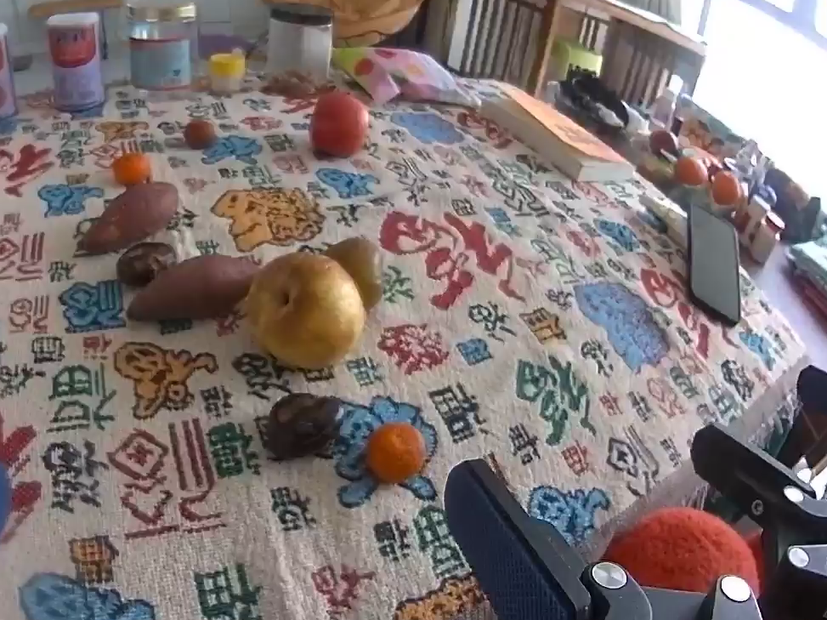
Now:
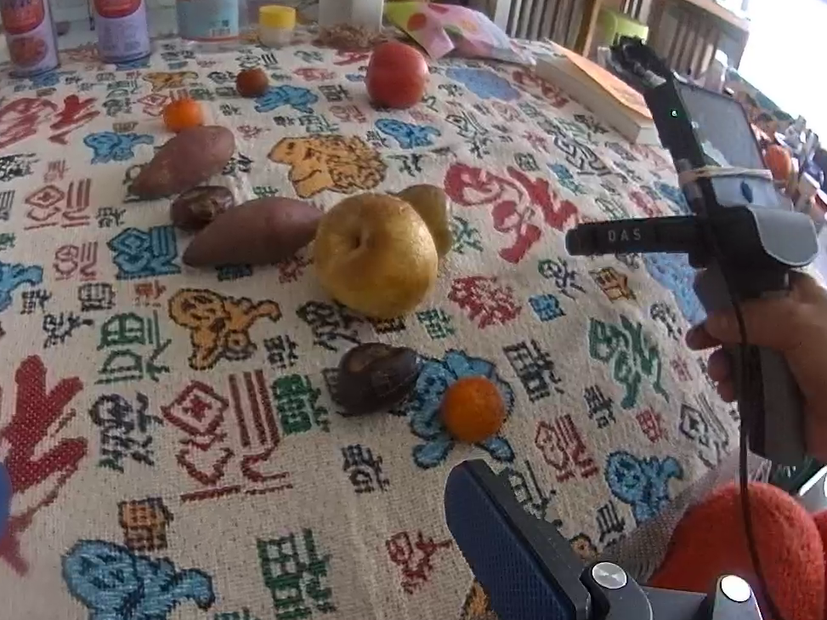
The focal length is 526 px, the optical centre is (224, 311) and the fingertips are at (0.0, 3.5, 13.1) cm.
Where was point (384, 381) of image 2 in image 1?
[308, 430]
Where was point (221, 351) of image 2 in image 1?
[162, 401]
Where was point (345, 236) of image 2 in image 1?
[275, 294]
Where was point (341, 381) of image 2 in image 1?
[271, 429]
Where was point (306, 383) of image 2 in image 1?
[239, 430]
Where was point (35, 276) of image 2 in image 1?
out of view
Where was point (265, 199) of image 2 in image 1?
[205, 255]
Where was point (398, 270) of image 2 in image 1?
[323, 325]
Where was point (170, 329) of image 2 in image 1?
[115, 380]
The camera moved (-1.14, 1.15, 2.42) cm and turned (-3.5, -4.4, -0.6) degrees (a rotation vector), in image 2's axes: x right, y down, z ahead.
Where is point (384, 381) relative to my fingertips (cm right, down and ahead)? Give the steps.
Match in image 1: (308, 430)
Lens distortion: too large to triangulate
Depth ≈ 22.4 cm
Right of the camera ≈ 7.1 cm
Down from the camera ≈ 3.1 cm
From the fingertips = (right, down, depth) - fingertips = (7.1, 3.1, 22.4) - (0.0, 3.5, 13.1) = (7.1, -0.4, 9.3) cm
Between the fingers? no
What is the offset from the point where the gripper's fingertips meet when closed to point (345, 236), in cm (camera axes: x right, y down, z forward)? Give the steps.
Match in image 1: (275, 294)
Lens distortion: too large to triangulate
Depth ≈ 26.5 cm
Right of the camera ≈ 6.2 cm
Down from the camera ≈ -3.9 cm
From the fingertips = (right, down, depth) - fingertips = (6.2, -3.9, 26.5) - (0.0, 3.5, 13.1) = (6.2, -7.4, 13.4) cm
Between the fingers? no
